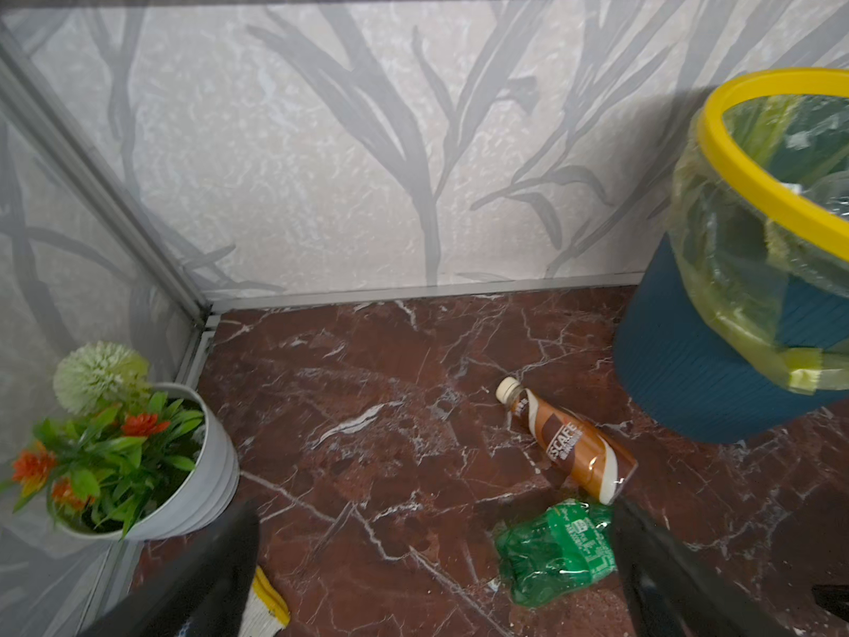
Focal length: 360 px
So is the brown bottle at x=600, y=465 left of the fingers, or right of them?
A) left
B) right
B) right
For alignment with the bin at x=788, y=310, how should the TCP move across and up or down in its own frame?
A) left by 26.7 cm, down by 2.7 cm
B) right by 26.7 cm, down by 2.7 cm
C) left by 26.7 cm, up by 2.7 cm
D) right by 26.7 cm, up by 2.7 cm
B) right by 26.7 cm, down by 2.7 cm
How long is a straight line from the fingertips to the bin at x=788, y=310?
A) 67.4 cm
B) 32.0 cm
B) 32.0 cm
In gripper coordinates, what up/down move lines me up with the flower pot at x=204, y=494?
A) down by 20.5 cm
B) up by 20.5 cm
A) down by 20.5 cm
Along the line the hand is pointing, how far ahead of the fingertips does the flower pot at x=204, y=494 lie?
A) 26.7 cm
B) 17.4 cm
B) 17.4 cm
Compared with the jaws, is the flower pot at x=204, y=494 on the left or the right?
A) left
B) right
A) left
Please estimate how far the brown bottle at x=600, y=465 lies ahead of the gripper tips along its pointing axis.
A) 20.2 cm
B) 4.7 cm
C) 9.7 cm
A) 20.2 cm
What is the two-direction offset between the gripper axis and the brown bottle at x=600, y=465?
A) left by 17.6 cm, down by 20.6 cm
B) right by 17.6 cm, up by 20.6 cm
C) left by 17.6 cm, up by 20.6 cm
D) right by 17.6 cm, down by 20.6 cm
D) right by 17.6 cm, down by 20.6 cm
